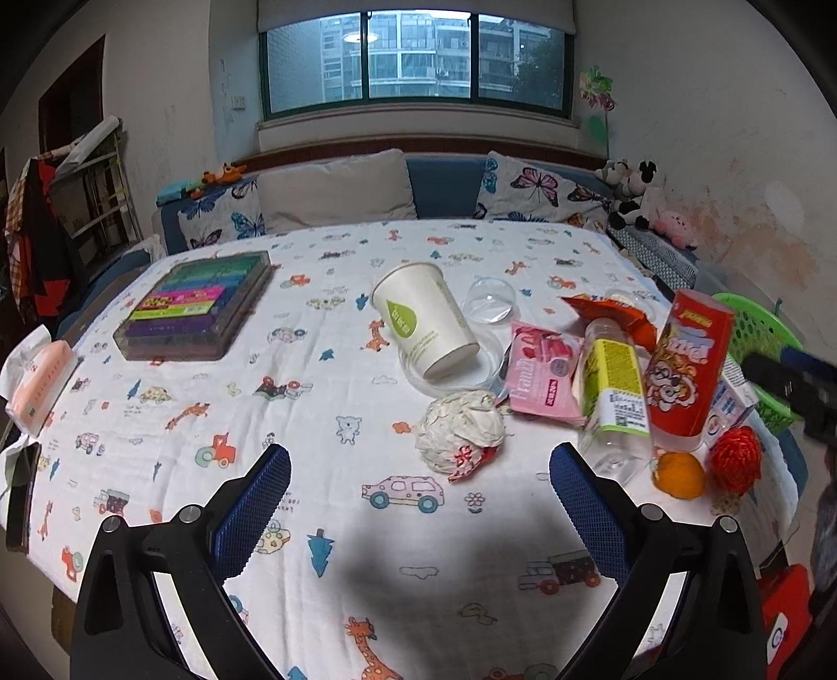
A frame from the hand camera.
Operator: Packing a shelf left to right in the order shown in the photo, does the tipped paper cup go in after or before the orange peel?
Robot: before
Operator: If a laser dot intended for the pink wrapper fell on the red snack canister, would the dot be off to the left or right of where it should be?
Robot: right
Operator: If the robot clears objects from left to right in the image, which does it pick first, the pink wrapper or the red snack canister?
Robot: the pink wrapper
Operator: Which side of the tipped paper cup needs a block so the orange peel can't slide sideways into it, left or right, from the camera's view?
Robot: right
